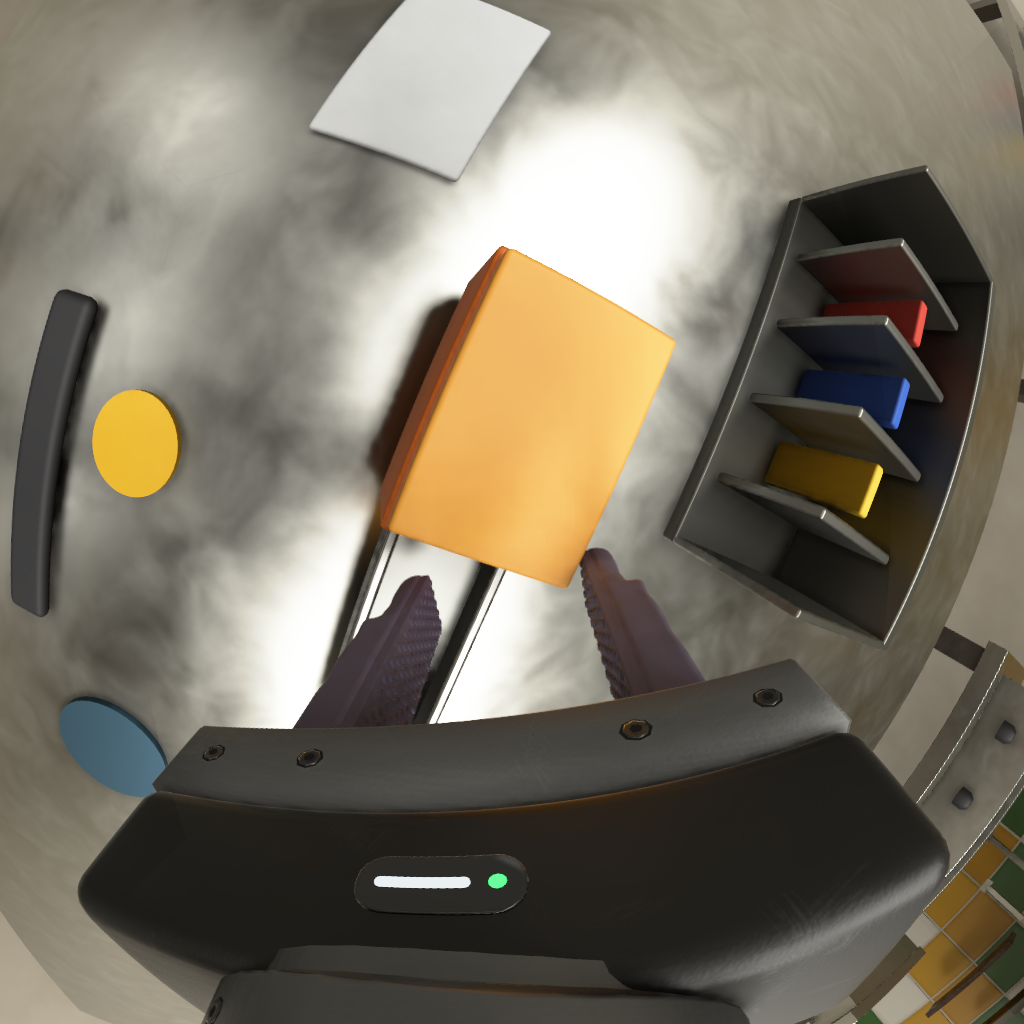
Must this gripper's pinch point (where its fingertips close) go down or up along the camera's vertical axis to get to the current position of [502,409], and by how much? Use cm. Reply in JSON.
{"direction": "up", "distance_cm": 6.2}

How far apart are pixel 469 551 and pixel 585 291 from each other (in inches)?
3.59

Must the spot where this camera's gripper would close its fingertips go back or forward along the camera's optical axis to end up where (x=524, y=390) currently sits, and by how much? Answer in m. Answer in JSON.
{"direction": "back", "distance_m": 0.039}

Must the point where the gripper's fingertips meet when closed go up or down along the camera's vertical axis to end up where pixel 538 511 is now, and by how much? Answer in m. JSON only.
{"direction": "up", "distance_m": 0.031}

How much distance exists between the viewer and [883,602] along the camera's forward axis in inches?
8.10

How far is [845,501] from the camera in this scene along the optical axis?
204 millimetres

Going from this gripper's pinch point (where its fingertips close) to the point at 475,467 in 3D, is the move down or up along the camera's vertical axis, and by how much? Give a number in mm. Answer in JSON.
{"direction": "up", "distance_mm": 44}

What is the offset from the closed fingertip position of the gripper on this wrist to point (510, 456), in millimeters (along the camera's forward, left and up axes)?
(-34, -1, 48)

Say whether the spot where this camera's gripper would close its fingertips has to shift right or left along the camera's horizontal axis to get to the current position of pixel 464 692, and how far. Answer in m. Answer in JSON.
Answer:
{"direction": "left", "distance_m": 0.026}

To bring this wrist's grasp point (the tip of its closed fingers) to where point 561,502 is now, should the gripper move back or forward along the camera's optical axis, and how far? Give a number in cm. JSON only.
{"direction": "back", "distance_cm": 2.6}

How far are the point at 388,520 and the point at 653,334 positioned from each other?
107 millimetres

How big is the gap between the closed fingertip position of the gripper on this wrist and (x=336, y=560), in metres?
0.095

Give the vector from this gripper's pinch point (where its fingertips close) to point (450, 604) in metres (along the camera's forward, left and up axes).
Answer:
(0.047, 0.029, -0.014)

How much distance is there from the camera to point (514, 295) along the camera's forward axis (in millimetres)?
135

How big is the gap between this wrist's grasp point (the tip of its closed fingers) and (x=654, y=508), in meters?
0.118

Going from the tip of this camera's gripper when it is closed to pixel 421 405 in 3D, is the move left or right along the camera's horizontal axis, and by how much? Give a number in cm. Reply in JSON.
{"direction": "left", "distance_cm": 3.0}

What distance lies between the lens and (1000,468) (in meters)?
0.398

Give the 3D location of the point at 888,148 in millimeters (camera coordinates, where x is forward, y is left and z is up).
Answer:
(240, -327, 316)

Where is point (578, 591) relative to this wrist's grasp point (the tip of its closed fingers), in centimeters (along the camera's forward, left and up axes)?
(8.1, -3.8, -1.4)

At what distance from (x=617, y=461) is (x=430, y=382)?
70 mm
